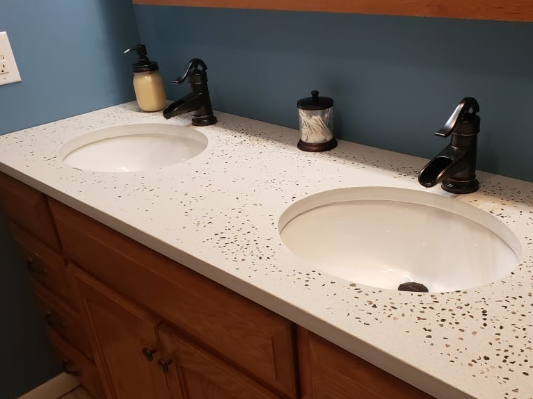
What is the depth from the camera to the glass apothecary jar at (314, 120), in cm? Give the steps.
Edge pixels: (316, 90), (317, 152)
Real size parallel to the image plane ≈ 13.6 cm
Size in the image = √((317 − 316)² + (152 − 90)²) = 62 px
Focal length ≈ 520 px
Depth = focal length × real size / size in the image = 520 × 13.6 / 62 = 114.1 cm
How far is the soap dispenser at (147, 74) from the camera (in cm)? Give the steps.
Edge pixels: (137, 44), (154, 112)
Real size parallel to the image plane ≈ 19.8 cm
Size in the image = √((154 − 137)² + (112 − 44)²) = 70 px
Depth = focal length × real size / size in the image = 520 × 19.8 / 70 = 147.1 cm
